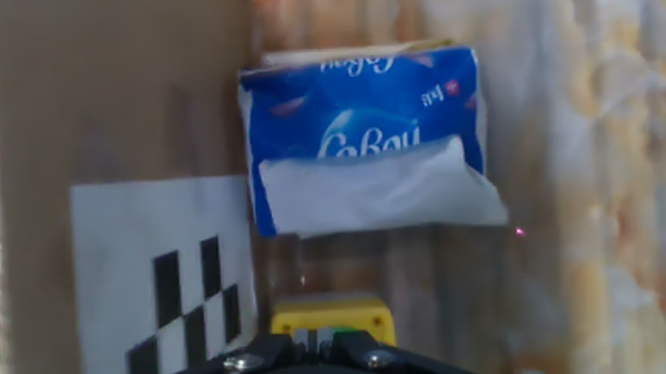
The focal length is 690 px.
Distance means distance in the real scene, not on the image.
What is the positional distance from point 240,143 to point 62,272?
22.3 cm

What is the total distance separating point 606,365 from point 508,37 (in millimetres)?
236

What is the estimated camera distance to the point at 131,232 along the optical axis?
0.262 m

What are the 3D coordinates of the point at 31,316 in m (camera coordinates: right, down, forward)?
(-0.083, 0.036, 0.194)

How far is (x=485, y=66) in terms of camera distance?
1.563 ft

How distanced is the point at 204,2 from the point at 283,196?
11.6cm

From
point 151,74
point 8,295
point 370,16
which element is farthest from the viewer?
point 370,16

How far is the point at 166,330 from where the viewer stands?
290 mm

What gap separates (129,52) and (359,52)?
8.51 inches

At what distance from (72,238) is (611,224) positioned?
38.5 cm

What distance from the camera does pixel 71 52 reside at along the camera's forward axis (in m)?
0.223

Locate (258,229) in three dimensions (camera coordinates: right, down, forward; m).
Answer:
(-0.044, 0.025, 0.410)

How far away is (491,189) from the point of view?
1.355 feet

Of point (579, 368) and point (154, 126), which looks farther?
point (579, 368)

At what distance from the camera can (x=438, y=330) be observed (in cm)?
48.0

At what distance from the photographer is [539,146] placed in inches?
18.97

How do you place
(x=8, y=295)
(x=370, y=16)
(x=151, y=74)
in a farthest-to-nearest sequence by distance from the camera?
(x=370, y=16) > (x=151, y=74) > (x=8, y=295)

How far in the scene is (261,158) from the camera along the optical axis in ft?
1.273

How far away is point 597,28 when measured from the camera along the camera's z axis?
0.483m

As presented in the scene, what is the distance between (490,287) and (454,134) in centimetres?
13.8

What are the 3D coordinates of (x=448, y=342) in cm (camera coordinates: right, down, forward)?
(7.9, 10.6, 48.1)

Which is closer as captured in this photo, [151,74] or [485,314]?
[151,74]
